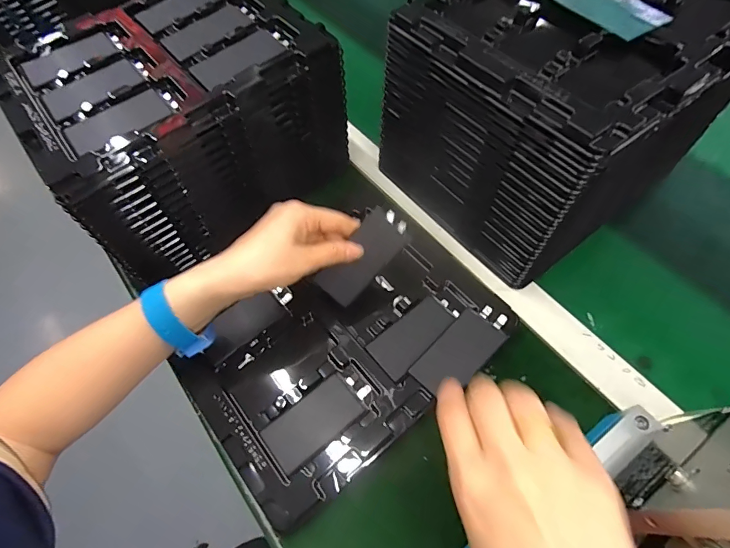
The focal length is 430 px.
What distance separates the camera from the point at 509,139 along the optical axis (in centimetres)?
34.4

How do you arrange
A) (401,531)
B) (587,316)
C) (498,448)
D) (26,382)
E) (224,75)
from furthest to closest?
(587,316) → (224,75) → (401,531) → (26,382) → (498,448)

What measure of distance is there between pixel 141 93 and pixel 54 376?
246mm

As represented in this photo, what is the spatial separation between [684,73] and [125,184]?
42.9 centimetres

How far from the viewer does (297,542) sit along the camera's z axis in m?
0.34

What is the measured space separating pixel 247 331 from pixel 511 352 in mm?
248

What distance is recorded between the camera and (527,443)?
0.21 meters

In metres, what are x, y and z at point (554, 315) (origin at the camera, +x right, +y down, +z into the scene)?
(0.183, 0.041, 0.433)

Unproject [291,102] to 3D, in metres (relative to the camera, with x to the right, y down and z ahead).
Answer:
(-0.071, -0.161, 0.398)

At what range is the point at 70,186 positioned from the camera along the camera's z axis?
0.31 meters

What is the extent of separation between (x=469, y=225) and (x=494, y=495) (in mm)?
291

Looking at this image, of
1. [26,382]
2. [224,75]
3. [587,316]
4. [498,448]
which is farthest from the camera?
[587,316]

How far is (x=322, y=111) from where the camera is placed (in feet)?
1.42

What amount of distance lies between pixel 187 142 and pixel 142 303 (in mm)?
139

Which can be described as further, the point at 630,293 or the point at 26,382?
the point at 630,293

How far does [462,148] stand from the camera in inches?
15.21

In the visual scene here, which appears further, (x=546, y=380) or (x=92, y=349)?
(x=546, y=380)

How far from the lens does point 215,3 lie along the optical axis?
43.6cm

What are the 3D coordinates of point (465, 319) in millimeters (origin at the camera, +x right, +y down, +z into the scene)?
(90, 41, 399)

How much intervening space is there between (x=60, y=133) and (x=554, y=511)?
0.43 meters

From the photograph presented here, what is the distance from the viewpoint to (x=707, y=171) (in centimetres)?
53.3

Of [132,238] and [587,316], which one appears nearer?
[132,238]

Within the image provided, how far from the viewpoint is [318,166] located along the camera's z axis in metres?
0.48
